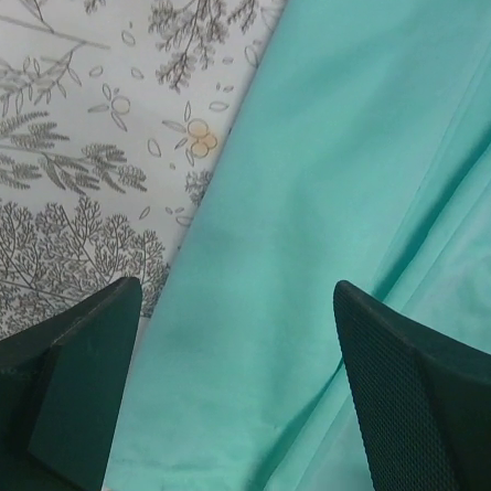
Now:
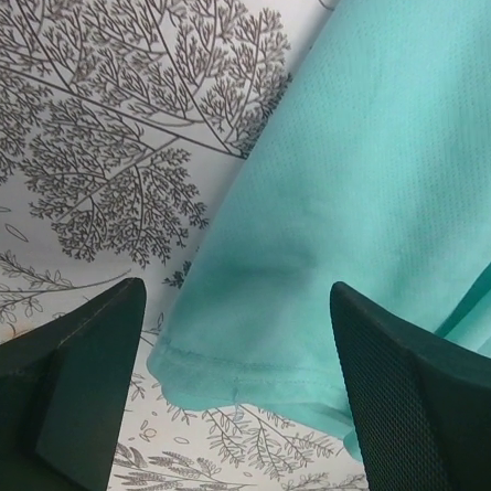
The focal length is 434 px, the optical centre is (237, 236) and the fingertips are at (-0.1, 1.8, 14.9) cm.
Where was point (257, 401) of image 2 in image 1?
out of view
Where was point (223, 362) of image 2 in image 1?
[151, 465]
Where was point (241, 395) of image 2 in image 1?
out of view
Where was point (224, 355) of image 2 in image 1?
[151, 458]
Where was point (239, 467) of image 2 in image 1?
out of view
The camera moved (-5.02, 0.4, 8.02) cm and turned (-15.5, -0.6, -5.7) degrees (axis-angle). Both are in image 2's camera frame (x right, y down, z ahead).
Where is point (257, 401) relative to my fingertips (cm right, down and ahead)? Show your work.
In image 1: out of view, so can't triangulate
Estimated depth: about 18.5 cm
Right of the camera = (x - centre x) * depth / focal length = (257 - 237) * 18.5 / 434 = 0.9 cm
Down from the camera = (y - centre y) * depth / focal length = (401 - 236) * 18.5 / 434 = 7.0 cm
Offset = (right, down, depth) - fingertips = (0.9, 7.0, 18.5) - (-0.1, 1.8, 14.9) = (1.0, 5.2, 3.6) cm
Would the fingertips close on that exact spot? no
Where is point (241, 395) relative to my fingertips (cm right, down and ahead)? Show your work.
In image 1: out of view, so can't triangulate
Estimated depth: about 18.1 cm
Right of the camera = (x - centre x) * depth / focal length = (241 - 237) * 18.1 / 434 = 0.2 cm
Down from the camera = (y - centre y) * depth / focal length = (395 - 236) * 18.1 / 434 = 6.6 cm
Offset = (right, down, depth) - fingertips = (0.2, 6.6, 18.1) - (-0.1, 1.8, 14.9) = (0.3, 4.8, 3.2) cm
Would the fingertips close on that exact spot? no
